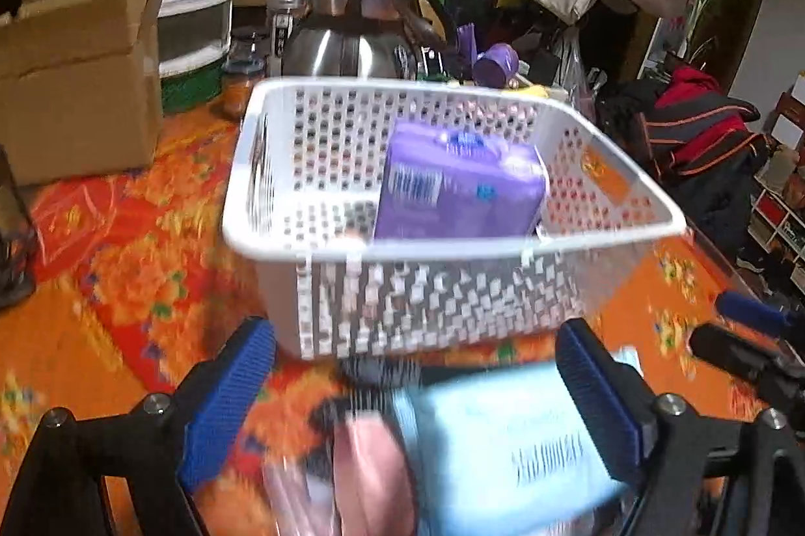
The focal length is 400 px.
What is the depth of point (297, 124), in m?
0.335
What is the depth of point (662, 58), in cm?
187.0
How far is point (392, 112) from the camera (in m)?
0.356
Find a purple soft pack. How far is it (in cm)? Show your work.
Location: (458, 184)
Endpoints: (383, 178), (543, 203)
Apparent size = sqrt((543 - 383)^2 + (203 - 178)^2) = 162 px
Real size: about 11.7 cm
Distance from the camera = focal length * real size / apparent size = 400 * 11.7 / 162 = 28.9 cm
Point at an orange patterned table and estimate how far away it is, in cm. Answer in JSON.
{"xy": [120, 294], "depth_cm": 25.1}
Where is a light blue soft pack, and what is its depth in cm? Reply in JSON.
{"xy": [510, 457], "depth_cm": 15.9}
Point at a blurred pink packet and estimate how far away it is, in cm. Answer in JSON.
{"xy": [373, 483], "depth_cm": 16.4}
